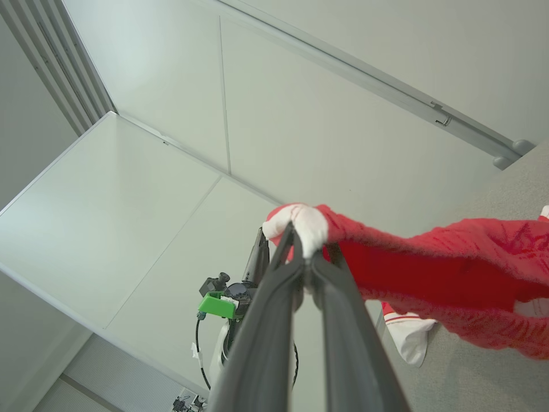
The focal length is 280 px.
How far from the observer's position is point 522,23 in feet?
1.624

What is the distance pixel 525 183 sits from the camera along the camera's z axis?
0.370 metres

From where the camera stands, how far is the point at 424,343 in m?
0.448

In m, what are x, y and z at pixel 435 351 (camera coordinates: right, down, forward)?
(0.257, 0.232, 0.428)

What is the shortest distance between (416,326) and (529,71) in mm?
592

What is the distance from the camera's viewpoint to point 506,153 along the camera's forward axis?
0.695 meters

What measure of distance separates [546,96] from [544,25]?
0.165 m

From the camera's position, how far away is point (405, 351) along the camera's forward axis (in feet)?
1.512

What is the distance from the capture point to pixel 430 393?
409mm

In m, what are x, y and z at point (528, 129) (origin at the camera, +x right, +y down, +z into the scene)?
(0.633, -0.193, 0.639)

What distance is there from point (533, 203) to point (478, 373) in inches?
8.96

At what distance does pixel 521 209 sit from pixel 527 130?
18.11 inches

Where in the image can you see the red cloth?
[476,275]

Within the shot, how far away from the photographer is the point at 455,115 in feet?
2.263

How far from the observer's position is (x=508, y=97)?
60.7cm
